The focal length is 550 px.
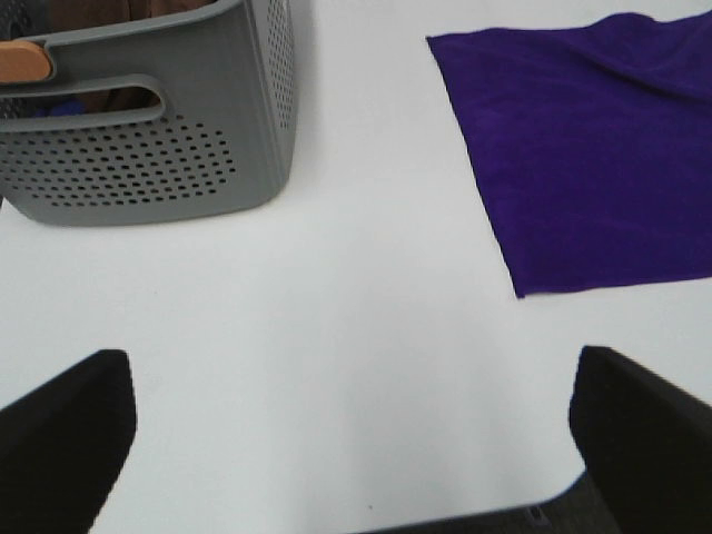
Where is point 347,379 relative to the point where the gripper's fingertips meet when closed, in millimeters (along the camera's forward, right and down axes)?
(257, -4, 63)

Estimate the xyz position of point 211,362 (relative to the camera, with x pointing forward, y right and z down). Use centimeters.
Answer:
(39.1, -10.1, 8.5)

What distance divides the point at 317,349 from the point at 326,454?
0.071 meters

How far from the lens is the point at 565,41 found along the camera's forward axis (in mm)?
554

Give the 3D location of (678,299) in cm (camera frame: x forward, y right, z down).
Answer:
(39.5, 23.1, 4.1)

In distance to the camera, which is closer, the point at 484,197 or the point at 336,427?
the point at 336,427

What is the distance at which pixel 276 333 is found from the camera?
401 mm

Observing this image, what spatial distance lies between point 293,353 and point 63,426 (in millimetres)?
302

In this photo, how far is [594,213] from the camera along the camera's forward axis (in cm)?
43.9

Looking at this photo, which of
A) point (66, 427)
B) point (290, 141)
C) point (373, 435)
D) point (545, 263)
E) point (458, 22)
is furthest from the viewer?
point (458, 22)

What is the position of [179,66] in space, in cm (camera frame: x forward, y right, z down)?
(33.3, -10.5, -10.6)

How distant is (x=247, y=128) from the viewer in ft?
1.281

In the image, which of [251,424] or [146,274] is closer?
[251,424]

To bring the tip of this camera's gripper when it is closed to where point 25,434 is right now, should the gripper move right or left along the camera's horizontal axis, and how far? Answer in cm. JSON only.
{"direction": "left", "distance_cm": 4.9}

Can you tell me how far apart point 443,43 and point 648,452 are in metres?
0.537

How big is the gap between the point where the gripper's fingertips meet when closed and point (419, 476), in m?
0.251

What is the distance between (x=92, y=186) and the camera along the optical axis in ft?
1.372

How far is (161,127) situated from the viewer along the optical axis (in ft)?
1.213

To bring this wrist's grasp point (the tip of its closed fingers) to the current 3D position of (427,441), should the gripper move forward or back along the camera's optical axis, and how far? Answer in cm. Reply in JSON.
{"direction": "forward", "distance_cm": 23.1}

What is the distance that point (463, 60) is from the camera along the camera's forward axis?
1.825ft

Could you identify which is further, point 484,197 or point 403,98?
point 403,98

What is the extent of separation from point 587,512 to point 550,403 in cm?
6.5

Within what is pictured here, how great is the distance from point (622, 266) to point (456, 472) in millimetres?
196

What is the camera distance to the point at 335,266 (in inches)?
16.91

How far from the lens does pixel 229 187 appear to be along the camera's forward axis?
0.435m

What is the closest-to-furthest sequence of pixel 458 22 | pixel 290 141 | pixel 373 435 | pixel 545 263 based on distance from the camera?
pixel 373 435
pixel 545 263
pixel 290 141
pixel 458 22

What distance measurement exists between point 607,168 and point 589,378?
0.397 m
